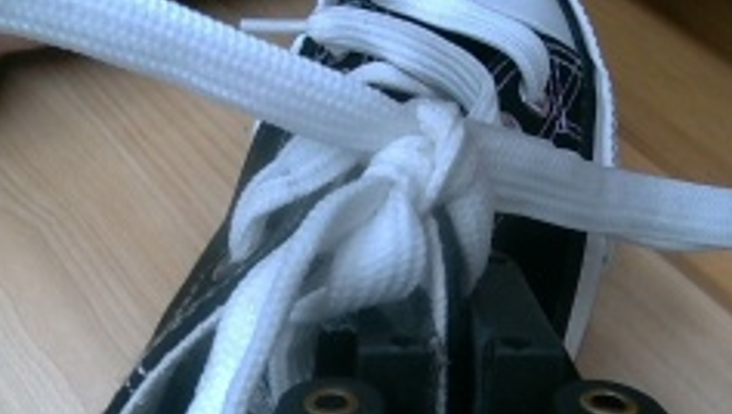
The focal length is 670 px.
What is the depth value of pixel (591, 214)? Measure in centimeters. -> roughly 11 centimeters
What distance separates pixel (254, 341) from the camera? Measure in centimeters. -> roughly 8 centimeters
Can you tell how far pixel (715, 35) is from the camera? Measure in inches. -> roughly 11 inches
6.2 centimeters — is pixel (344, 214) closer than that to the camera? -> no
